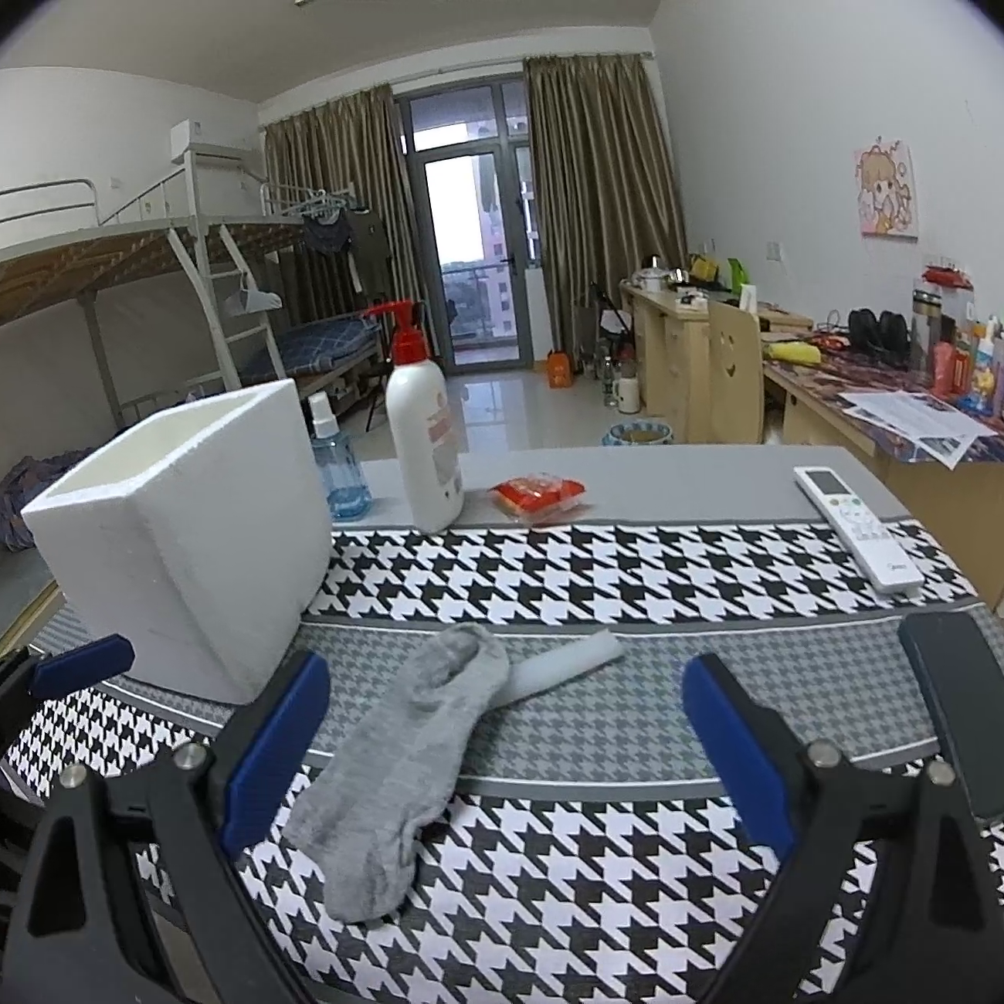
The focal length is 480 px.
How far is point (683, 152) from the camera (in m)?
2.28
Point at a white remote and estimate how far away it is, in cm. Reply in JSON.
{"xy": [856, 533], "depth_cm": 28.7}
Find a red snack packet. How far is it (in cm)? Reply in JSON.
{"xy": [539, 494], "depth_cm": 37.8}
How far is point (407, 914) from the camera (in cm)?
14.1
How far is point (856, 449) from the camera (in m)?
0.52
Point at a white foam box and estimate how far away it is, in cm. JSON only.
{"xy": [188, 525], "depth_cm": 19.9}
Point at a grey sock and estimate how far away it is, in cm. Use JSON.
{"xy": [400, 757], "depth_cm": 20.2}
